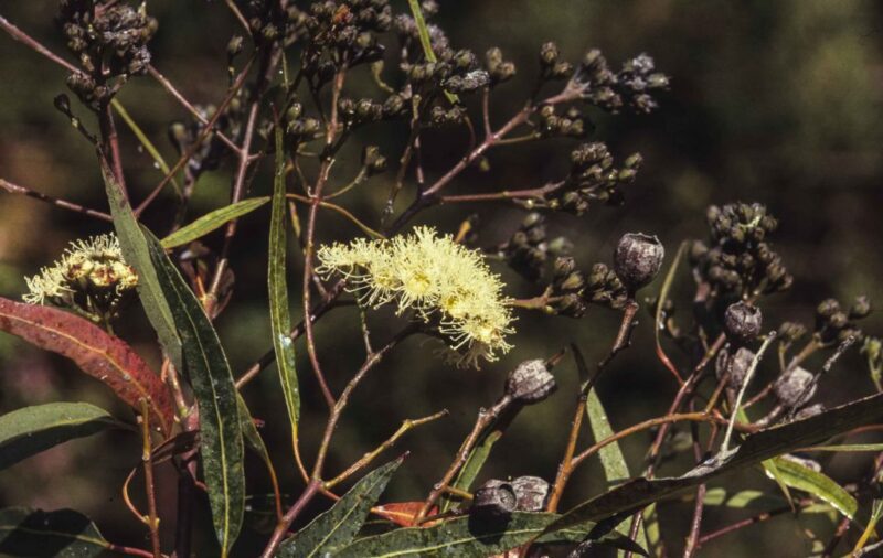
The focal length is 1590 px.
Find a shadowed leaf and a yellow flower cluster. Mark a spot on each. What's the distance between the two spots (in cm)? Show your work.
Shadowed leaf: at (280, 293), depth ≈ 39.4 cm
Yellow flower cluster: at (429, 287), depth ≈ 40.9 cm
Gap in the image plane ≈ 3.7 cm
Depth gap = 40.9 − 39.4 = 1.5 cm
Total distance = √(gap in the image plane² + depth gap²) = √(3.7² + 1.5²) = 4.0 cm
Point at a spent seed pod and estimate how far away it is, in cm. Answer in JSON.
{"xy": [638, 259], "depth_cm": 39.3}
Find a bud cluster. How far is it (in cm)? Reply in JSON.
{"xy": [740, 253], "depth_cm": 44.2}
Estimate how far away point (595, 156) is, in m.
0.44
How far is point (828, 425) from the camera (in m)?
0.34
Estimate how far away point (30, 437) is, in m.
0.38
